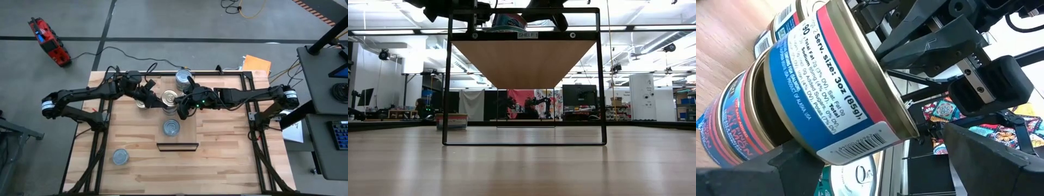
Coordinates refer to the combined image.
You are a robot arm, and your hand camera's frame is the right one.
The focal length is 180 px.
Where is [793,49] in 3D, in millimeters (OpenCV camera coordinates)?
(-35, -22, 78)

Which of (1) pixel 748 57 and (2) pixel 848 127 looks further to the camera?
(1) pixel 748 57

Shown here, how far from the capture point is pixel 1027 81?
0.153 m

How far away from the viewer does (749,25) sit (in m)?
0.325

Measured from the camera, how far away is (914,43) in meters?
0.115

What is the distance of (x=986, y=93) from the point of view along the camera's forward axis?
16.4cm

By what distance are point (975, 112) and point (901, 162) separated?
2.580 m

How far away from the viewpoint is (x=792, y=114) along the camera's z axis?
0.247ft

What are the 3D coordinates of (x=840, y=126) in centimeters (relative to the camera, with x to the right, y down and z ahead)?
(-1.3, 1.1, 7.5)

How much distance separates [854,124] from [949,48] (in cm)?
9.9

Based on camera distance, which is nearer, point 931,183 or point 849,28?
point 849,28

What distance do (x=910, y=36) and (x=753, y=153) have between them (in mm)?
126

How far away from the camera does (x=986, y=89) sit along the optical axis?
0.164 metres

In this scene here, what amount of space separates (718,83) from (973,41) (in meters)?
0.331

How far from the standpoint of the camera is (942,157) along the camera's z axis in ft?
7.871

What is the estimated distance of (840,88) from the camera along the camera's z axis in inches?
2.78
